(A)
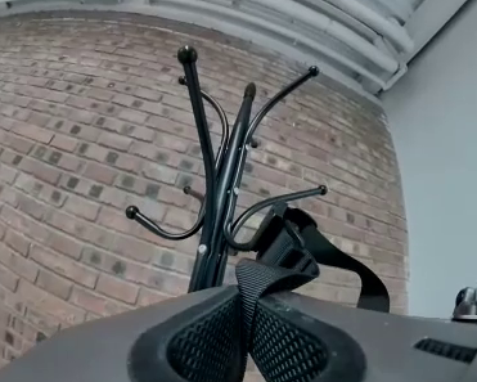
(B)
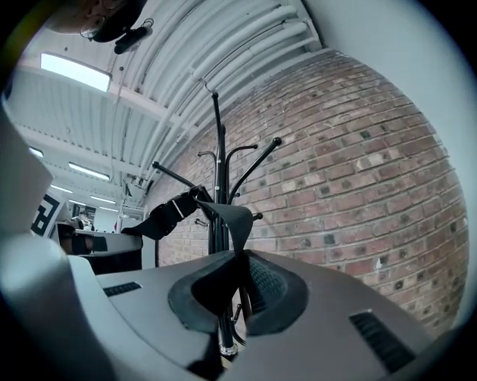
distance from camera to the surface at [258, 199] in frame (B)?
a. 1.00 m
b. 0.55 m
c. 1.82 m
b.

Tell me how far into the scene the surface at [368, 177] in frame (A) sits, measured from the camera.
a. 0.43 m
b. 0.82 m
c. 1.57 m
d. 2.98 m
b.

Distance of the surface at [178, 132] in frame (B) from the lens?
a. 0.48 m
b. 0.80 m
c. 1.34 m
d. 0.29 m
c.

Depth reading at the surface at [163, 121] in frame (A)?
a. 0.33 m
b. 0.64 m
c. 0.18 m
b.

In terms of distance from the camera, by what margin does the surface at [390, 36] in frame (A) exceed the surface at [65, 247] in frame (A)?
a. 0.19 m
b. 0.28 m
b.

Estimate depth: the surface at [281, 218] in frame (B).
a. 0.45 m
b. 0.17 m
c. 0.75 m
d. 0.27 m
a.

